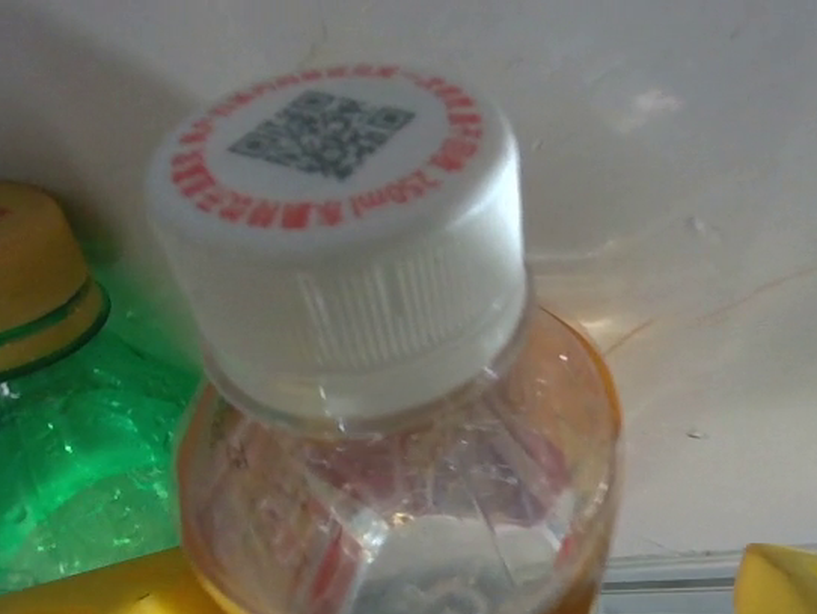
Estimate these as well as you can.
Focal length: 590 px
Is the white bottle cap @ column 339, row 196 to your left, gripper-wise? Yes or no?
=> yes
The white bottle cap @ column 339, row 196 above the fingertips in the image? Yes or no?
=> yes
